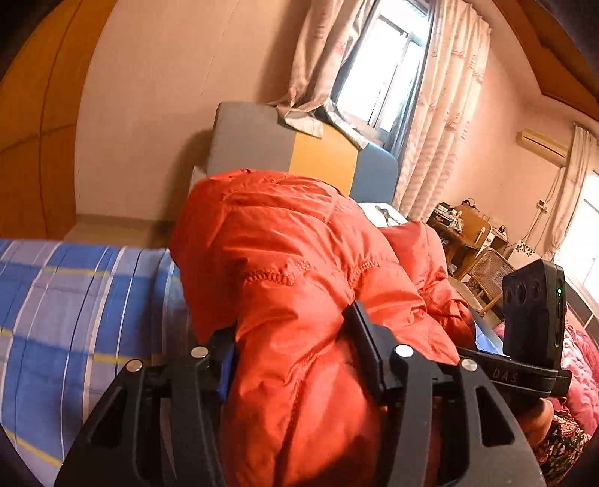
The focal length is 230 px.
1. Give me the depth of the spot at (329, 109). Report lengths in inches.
40.2 inches or so.
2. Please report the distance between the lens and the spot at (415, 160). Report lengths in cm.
Close to 127.0 centimeters.
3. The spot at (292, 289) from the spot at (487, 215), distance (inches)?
That's roughly 119.7 inches.
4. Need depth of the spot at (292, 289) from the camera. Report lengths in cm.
Around 10.1 centimeters.
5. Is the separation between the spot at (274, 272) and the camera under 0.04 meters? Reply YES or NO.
NO.
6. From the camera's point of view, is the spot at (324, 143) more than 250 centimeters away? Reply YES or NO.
NO.
